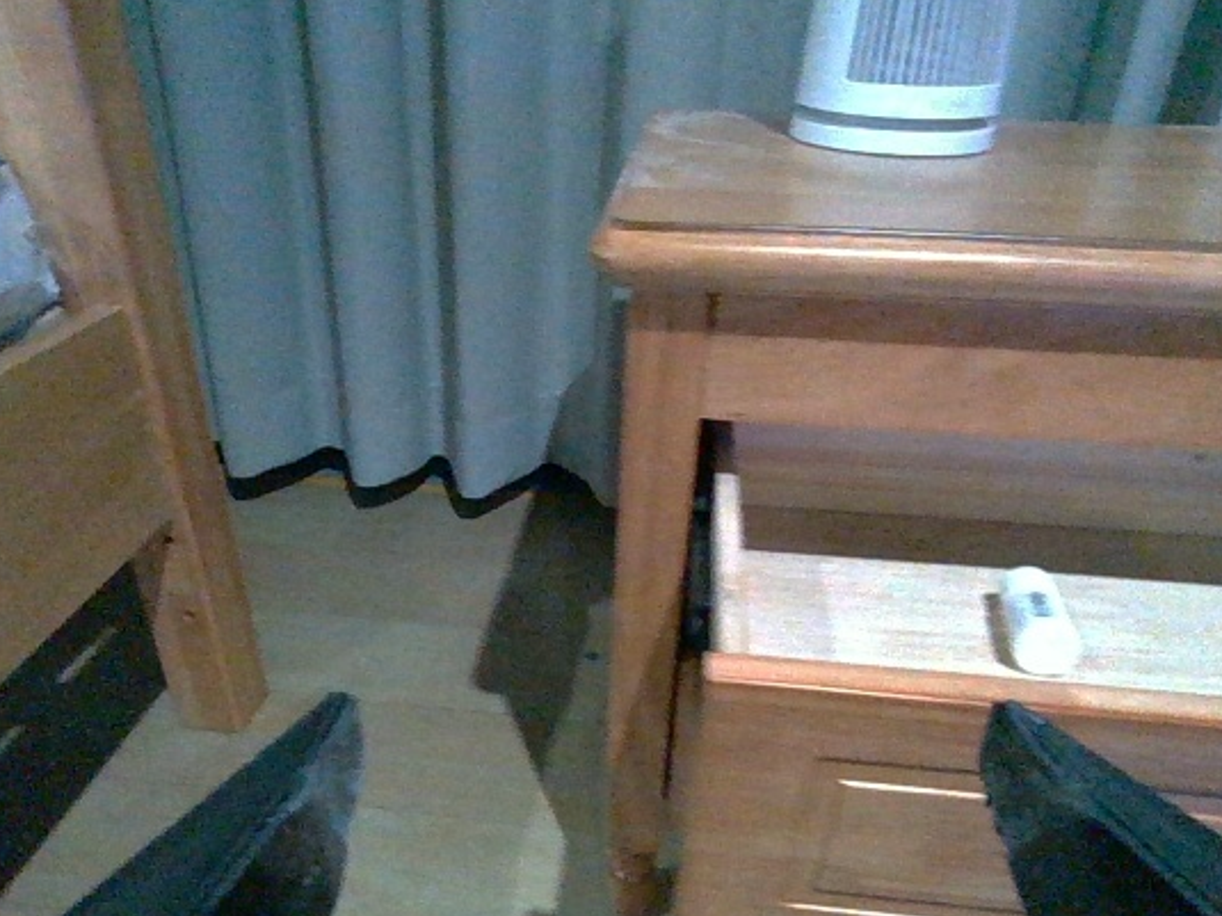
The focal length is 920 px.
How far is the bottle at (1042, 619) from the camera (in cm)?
48.9
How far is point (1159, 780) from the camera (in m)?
0.323
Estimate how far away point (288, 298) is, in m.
1.047
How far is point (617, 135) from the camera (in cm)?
84.2
